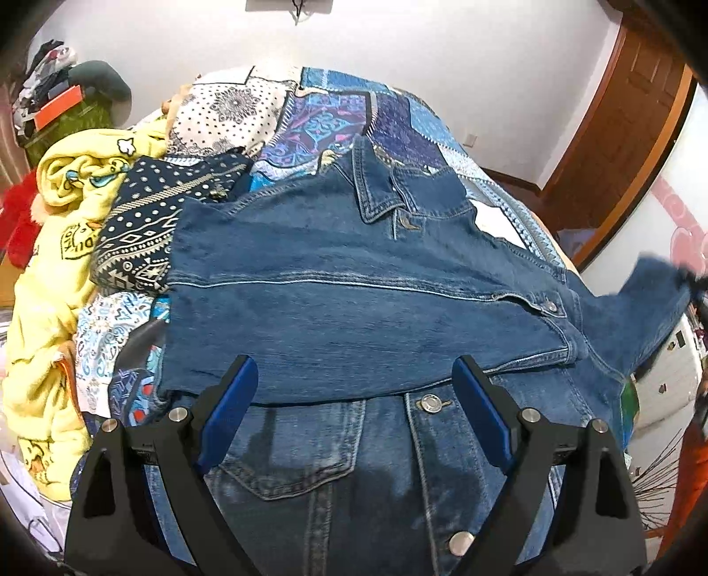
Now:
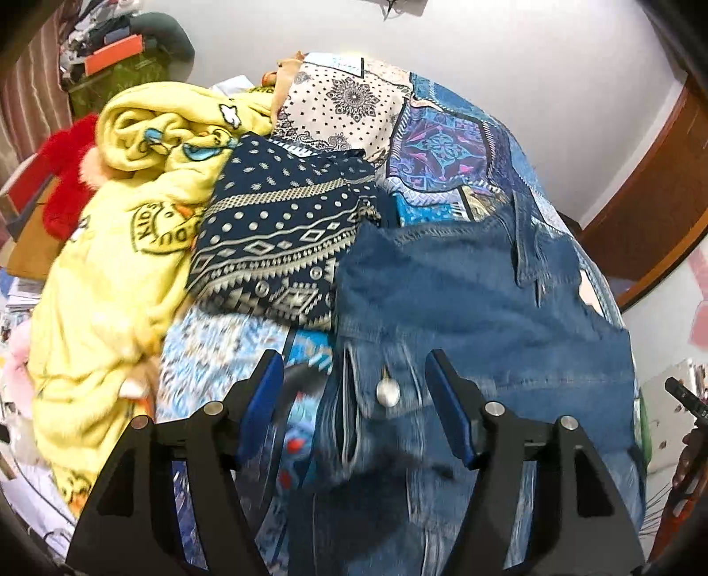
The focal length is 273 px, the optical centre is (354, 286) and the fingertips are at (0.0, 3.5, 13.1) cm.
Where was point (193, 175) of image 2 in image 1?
[97, 198]
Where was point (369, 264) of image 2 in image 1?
[192, 229]
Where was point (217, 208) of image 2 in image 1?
[108, 217]
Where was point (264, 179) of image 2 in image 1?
[143, 189]
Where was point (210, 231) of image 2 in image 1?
[102, 234]
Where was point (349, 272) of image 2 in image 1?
[177, 239]
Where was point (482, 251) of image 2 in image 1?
[316, 198]
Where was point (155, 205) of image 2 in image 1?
[75, 226]
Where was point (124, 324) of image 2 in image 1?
[53, 311]
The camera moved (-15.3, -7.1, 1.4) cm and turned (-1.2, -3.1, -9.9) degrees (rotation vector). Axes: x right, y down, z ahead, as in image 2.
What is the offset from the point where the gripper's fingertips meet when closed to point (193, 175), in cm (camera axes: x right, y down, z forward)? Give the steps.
In image 1: (97, 198)
Lens distortion: too large to triangulate
Depth by eye ≈ 24.6 cm
Right of the camera ≈ -17.8 cm
Down from the camera ≈ -12.4 cm
Offset = (right, down, depth) - fingertips = (-17.8, -12.4, 24.6) - (0.0, 3.5, 13.1) = (-17.8, -15.9, 11.5) cm
Would the fingertips close on that exact spot? no
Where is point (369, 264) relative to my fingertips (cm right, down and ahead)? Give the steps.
In image 1: (192, 229)
Lens distortion: too large to triangulate
Depth by eye ≈ 23.5 cm
Right of the camera = (x - centre x) * depth / focal length = (369 - 354) * 23.5 / 273 = 1.3 cm
Down from the camera = (y - centre y) * depth / focal length = (264 - 286) * 23.5 / 273 = -1.9 cm
Offset = (right, down, depth) - fingertips = (1.3, -1.9, 23.5) - (0.0, 3.5, 13.1) = (1.3, -5.4, 10.4) cm
Would the fingertips close on that exact spot? no
